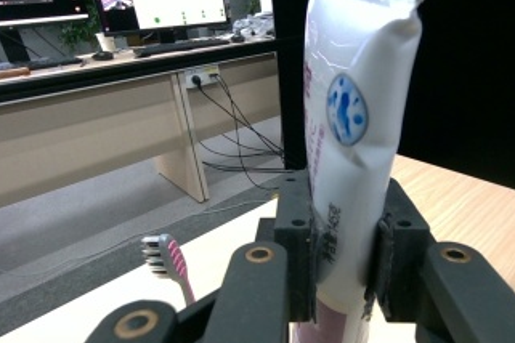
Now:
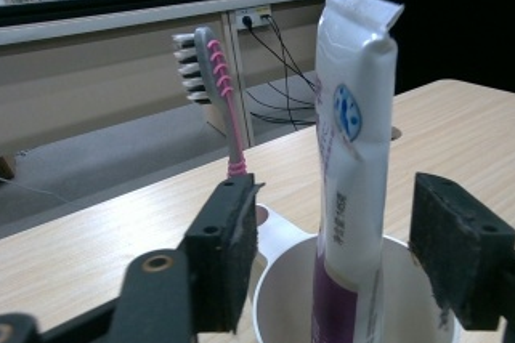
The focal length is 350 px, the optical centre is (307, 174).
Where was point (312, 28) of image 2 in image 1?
[260, 82]
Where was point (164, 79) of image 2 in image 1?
[114, 139]
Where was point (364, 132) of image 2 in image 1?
moved
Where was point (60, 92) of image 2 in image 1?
[0, 159]
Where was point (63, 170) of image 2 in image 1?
[0, 235]
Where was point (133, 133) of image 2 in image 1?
[80, 189]
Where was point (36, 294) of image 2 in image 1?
out of view
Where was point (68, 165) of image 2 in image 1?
[5, 230]
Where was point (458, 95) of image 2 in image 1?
hidden
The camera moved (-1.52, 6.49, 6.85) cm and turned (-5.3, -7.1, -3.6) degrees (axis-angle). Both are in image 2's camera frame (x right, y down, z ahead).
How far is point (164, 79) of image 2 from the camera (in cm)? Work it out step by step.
In image 1: (114, 139)
Lens distortion: small
With the camera's turn undone = (114, 139) rotated by (5.3, 7.1, 3.6) degrees = (168, 99)
Parallax in y = 99 - 79 = 20 px
Pixels from centre = 99 - 174 = -75 px
Depth = (focal length × move down - pixels from centre × move ahead) / parallax = (350 × 6.49 - (-75) × 6.85) / 20 = (2271.5 - (-513.75)) / 20 = 2785.25 / 20 = 139.3 cm
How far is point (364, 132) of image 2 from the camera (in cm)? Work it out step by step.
In image 1: it moved, so can't triangulate
Depth ≈ 8.0 cm
